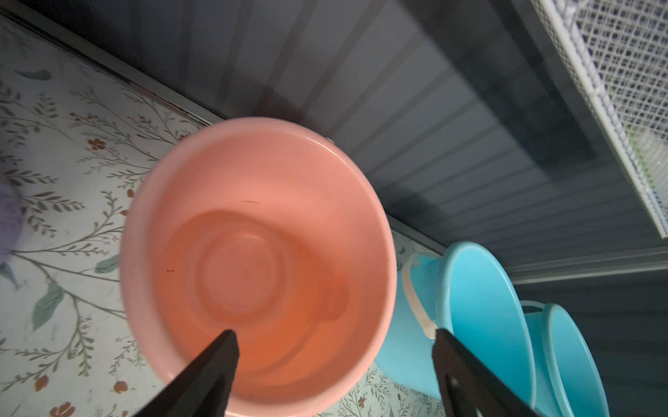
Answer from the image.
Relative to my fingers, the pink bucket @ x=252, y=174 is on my left.
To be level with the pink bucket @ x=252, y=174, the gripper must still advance 18.4 centimeters.
